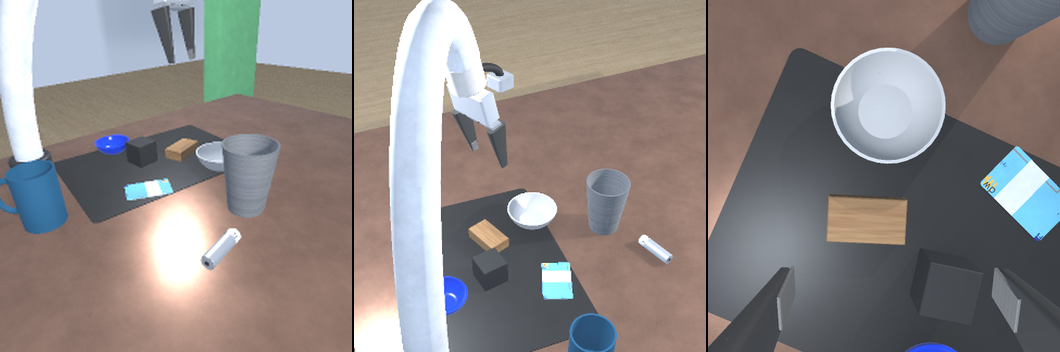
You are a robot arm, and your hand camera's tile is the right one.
For the log: distance between the block at 867,219 and the card at 1027,194 in metres?
Answer: Roughly 0.166m.
What's the camera depth reading for the bowl at 887,105 in metres?
Answer: Roughly 0.315m.
depth from camera for the block at 867,219
I need it in metres.
Answer: Roughly 0.298m.
Find the depth of the spot at 918,248. I need it in metres.
Answer: Roughly 0.327m.
Quick sanity check: the card at 1027,194 more than 0.2m out from the camera? True or false?
Answer: True.
What's the straight distance from the bowl at 887,105 over to the spot at 761,188 in metres?
Answer: Roughly 0.149m.
